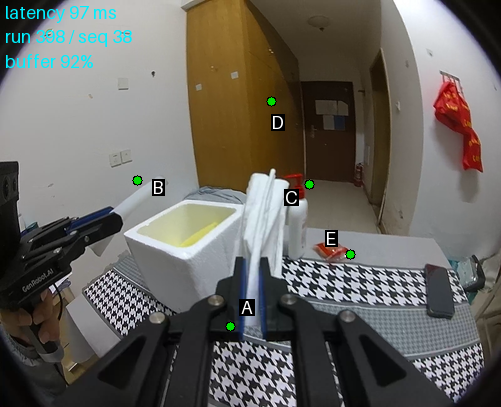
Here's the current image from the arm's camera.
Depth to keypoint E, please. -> Its depth is about 41.4 cm.
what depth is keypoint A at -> About 6.7 cm.
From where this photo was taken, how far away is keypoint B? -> I'd say 116.6 cm.
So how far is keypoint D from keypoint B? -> Roughly 148.7 cm.
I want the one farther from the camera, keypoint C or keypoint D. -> Keypoint C sits farther back.
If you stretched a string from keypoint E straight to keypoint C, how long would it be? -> About 333.7 cm apart.
